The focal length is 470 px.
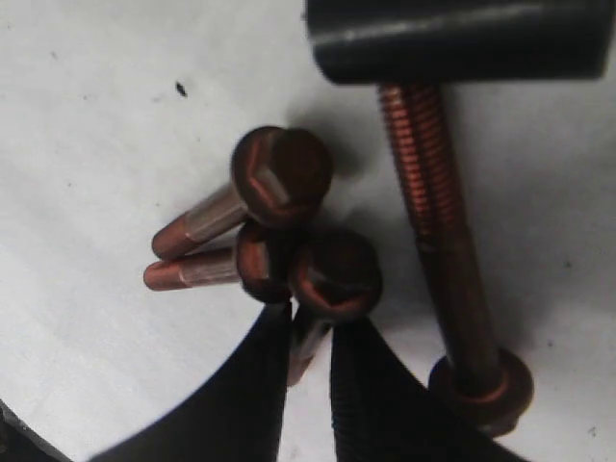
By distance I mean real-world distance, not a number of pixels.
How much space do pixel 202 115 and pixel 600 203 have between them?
0.260 feet

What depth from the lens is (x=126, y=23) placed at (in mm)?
103

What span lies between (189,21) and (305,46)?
1.06 inches

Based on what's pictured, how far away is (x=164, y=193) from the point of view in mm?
132

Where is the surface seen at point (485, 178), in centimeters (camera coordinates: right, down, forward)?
(2.9, -0.5, 8.0)

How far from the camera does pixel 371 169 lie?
0.298 feet

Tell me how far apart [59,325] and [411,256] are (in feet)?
0.714

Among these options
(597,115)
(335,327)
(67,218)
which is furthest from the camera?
(67,218)

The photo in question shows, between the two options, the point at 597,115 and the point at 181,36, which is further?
the point at 181,36

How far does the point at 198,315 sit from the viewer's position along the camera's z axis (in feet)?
0.527

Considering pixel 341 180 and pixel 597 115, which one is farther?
pixel 341 180

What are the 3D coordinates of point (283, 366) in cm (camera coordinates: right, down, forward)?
(-0.6, 3.2, 9.6)

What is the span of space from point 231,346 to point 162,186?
0.206 ft

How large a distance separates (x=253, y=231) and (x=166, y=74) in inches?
1.60

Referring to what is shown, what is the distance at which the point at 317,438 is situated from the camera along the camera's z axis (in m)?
0.166

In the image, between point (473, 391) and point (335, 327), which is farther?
point (335, 327)

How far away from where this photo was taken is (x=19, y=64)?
0.133m

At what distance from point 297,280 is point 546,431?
0.067 m

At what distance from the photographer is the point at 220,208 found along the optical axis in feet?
0.331

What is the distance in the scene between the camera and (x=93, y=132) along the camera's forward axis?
0.434 feet

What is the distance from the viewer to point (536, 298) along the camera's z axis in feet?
0.288

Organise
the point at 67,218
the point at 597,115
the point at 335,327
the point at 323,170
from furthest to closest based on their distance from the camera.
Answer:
the point at 67,218
the point at 335,327
the point at 323,170
the point at 597,115

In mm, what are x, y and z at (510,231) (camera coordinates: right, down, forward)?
(34, 4, 83)
